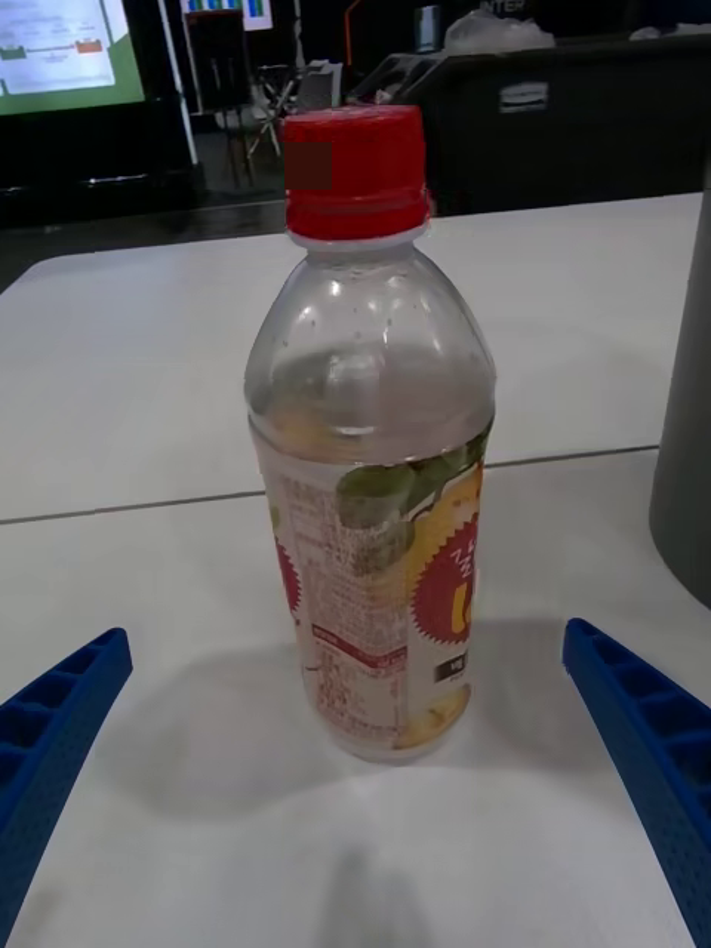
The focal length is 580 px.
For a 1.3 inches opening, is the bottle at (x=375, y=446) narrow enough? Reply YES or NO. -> NO
